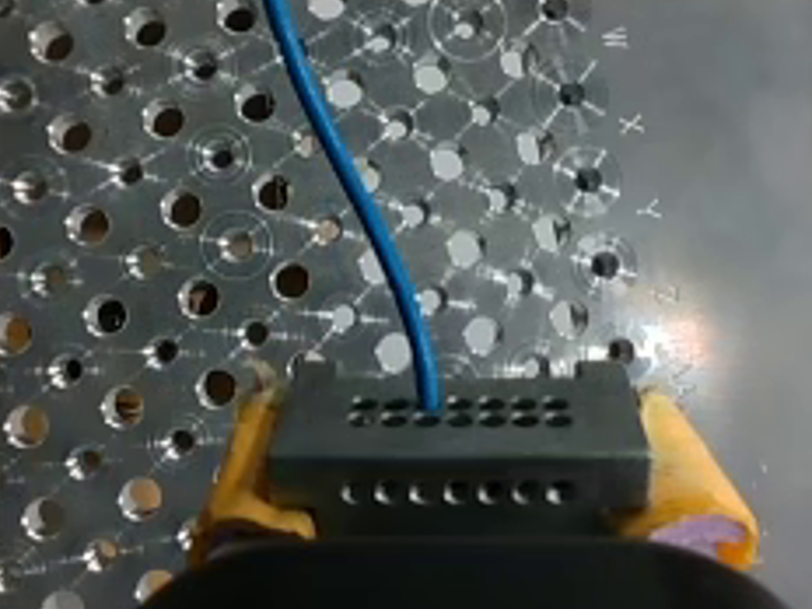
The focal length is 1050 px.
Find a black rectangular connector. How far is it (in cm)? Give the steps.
Position in the image: (523, 463)
Edge pixels: (271, 449), (645, 449)
Size in pixels = 645 - 271 = 374 px
Real size: about 3.9 cm
Distance = focal length * real size / size in pixels = 1050 * 3.9 / 374 = 10.9 cm
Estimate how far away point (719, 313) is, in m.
0.24
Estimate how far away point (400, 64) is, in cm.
23.5
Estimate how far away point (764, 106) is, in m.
0.24
